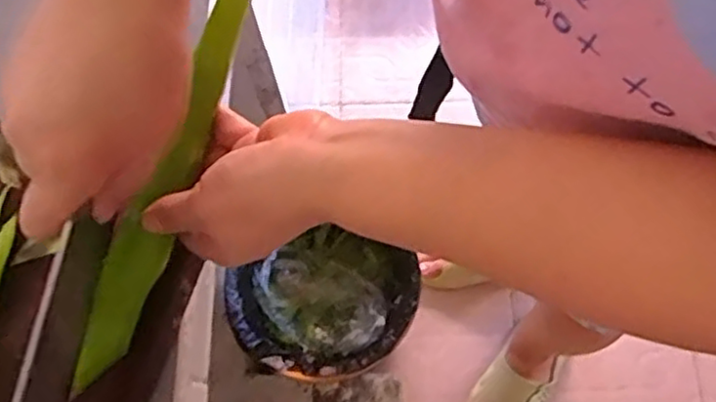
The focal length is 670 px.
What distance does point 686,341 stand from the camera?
257 mm

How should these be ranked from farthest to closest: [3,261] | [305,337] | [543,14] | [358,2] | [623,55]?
[358,2], [305,337], [3,261], [543,14], [623,55]

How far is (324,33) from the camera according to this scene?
131.4cm

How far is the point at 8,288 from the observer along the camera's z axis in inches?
15.92

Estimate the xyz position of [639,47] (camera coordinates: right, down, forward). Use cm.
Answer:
(9.6, -5.2, 21.9)

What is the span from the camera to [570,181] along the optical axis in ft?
0.88

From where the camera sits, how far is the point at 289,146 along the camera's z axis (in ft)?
1.03

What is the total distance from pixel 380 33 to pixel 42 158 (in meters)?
1.08

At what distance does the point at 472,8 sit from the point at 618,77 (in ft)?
0.34

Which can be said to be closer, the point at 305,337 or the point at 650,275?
the point at 650,275

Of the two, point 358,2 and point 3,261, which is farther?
point 358,2

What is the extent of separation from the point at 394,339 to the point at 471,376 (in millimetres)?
289

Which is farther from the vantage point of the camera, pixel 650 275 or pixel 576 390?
pixel 576 390

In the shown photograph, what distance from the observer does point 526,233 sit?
26.9 cm

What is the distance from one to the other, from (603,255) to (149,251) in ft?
0.78

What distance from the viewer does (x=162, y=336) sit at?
40.5cm

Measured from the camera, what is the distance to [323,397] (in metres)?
1.02

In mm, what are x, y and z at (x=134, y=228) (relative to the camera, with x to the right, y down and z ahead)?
(-118, 13, 373)

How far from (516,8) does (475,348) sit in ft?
3.07

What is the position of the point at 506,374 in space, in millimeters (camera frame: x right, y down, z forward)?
(235, 268, 1068)

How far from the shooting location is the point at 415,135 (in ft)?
1.02

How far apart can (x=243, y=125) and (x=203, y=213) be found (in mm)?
76

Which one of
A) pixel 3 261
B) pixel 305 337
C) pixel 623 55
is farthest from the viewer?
pixel 305 337
